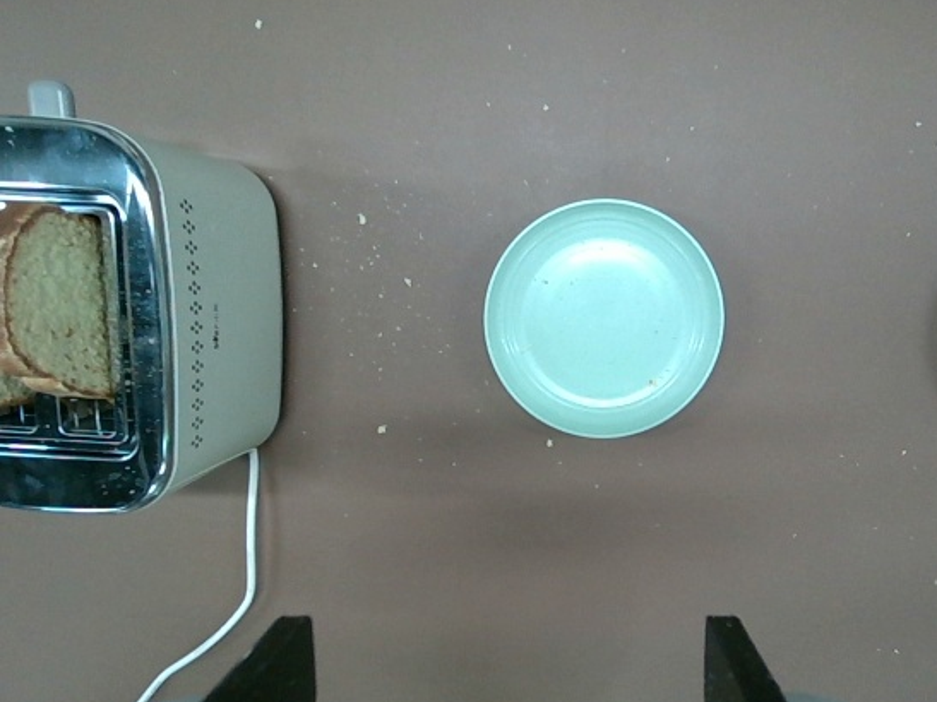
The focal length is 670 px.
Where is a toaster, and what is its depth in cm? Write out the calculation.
Location: (189, 218)
Opposite edges: (141, 139), (141, 505)
Apparent size = 505 - 139 = 366 px
True size ~ 23.2 cm
Depth = focal length * true size / apparent size = 670 * 23.2 / 366 = 42.5 cm
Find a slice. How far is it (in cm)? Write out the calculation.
Location: (55, 336)
Opposite edges: (57, 208), (57, 394)
Apparent size = 394 - 208 = 186 px
True size ~ 10.8 cm
Depth = focal length * true size / apparent size = 670 * 10.8 / 186 = 38.9 cm
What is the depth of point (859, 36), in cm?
52.7
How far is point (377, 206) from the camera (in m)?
0.564
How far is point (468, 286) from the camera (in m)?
0.572
